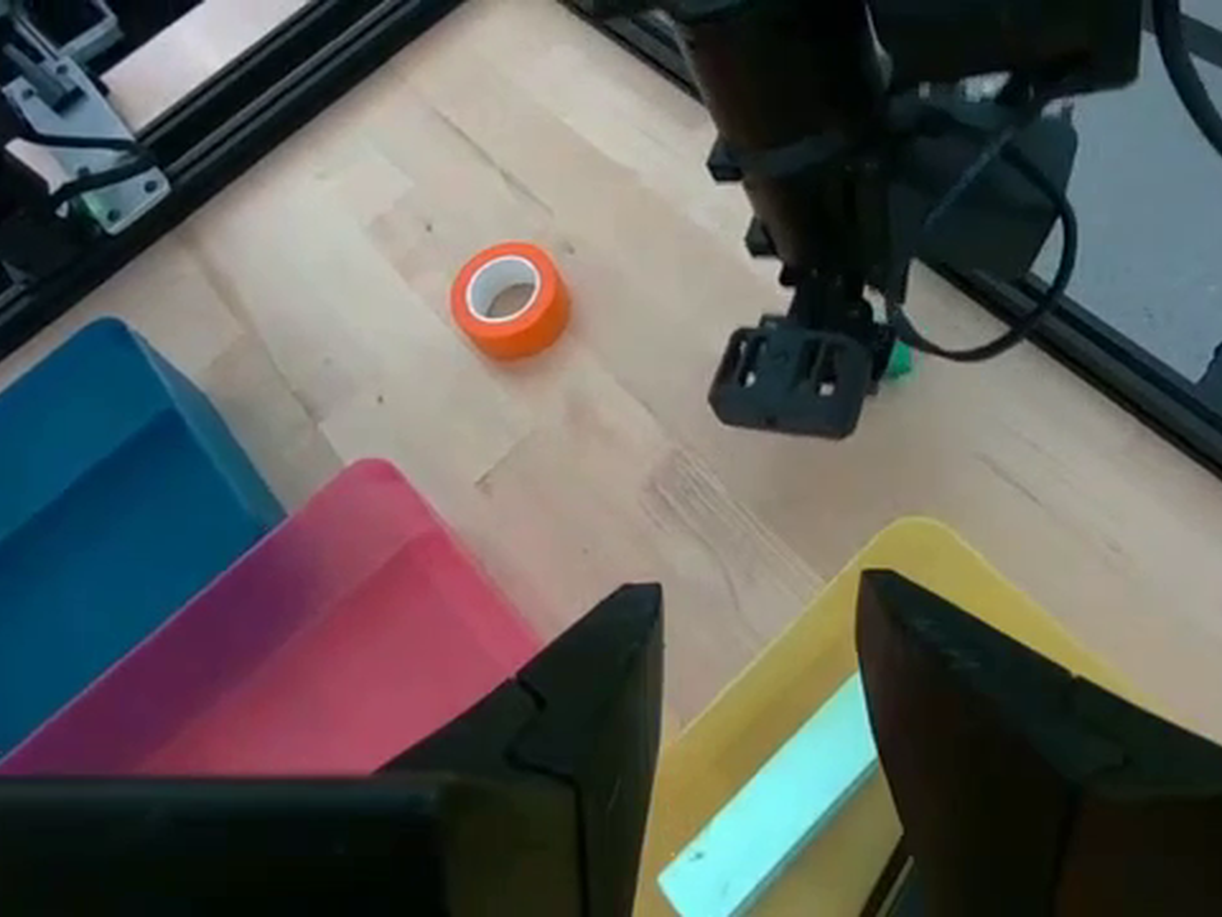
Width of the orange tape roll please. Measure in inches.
2.4 inches.
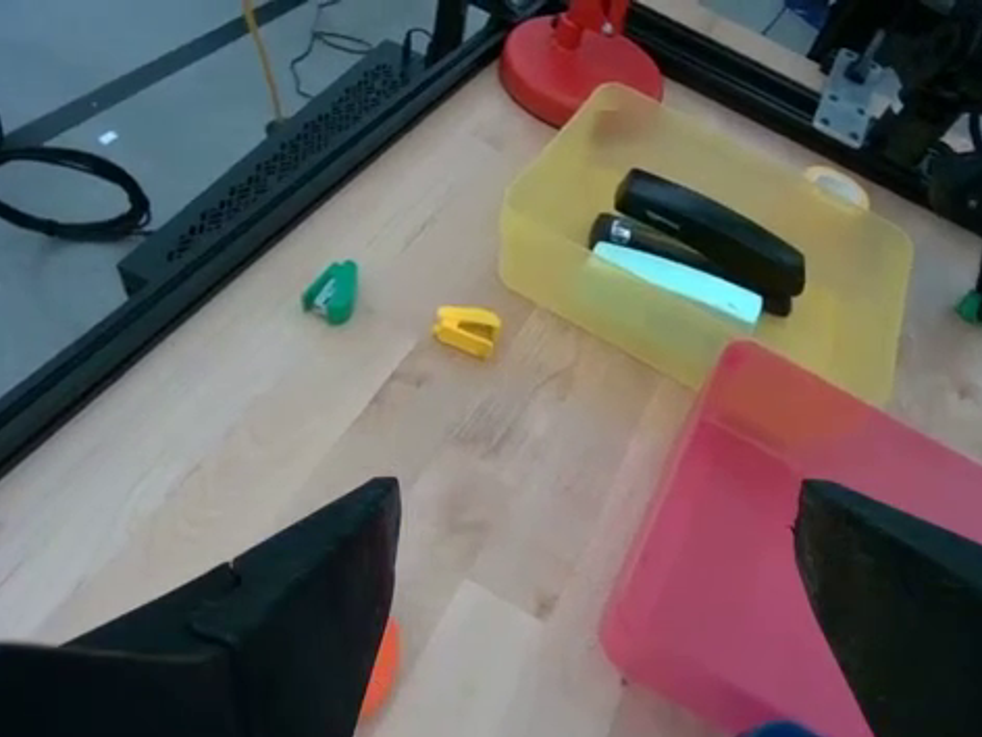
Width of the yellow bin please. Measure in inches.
11.1 inches.
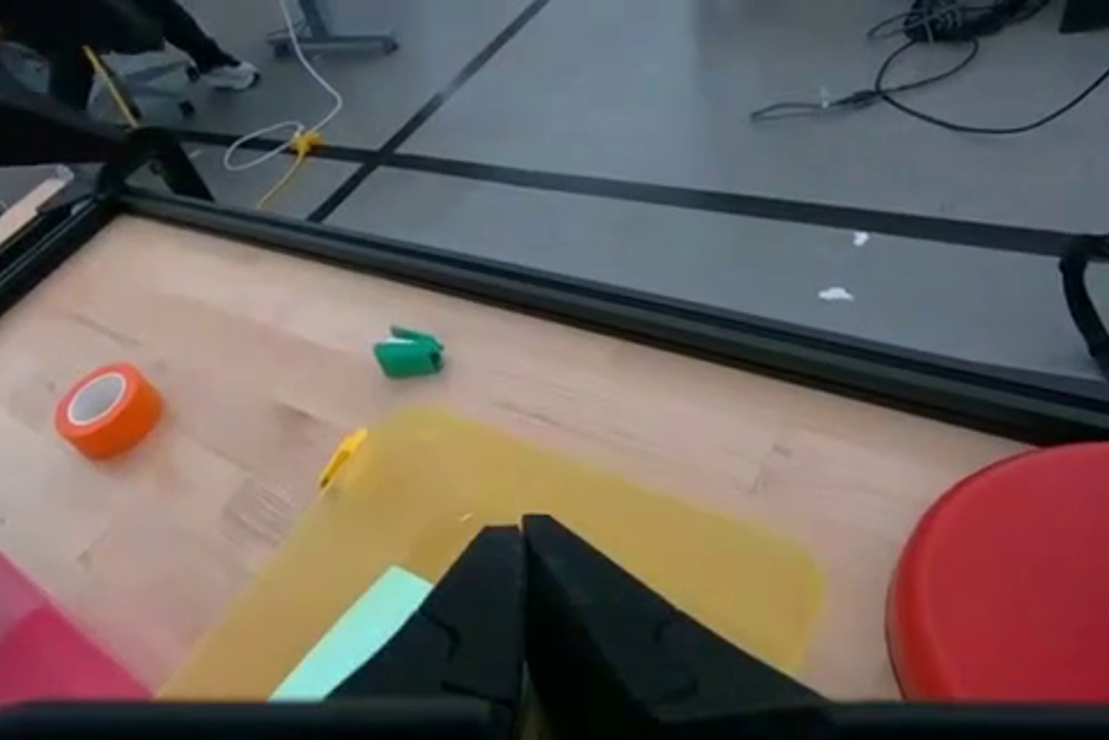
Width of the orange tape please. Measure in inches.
2.4 inches.
